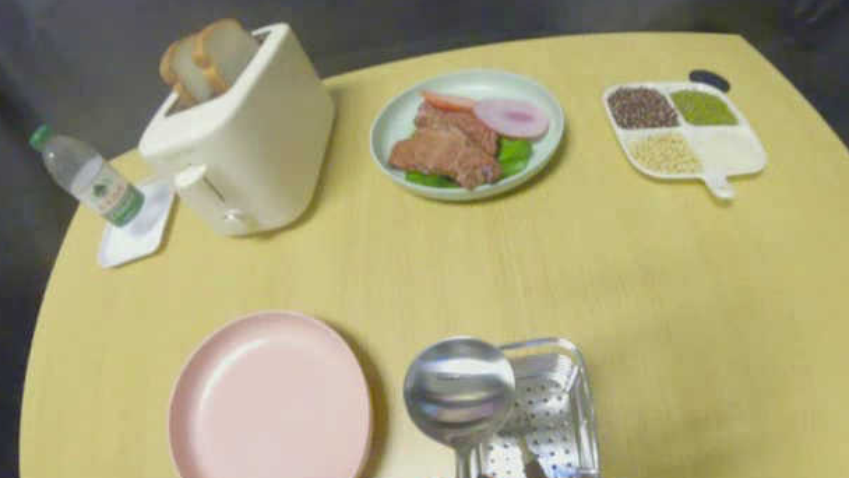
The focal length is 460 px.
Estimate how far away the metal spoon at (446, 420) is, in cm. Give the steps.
Actual size ≈ 3.4 cm
Edges: (406, 405), (490, 437)
Apparent size = sqrt((490 - 406)^2 + (437 - 405)^2) = 90 px
Depth = focal length * actual size / apparent size = 460 * 3.4 / 90 = 17.4 cm
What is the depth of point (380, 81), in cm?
54.7
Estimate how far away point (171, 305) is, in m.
0.439
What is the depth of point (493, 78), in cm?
47.4
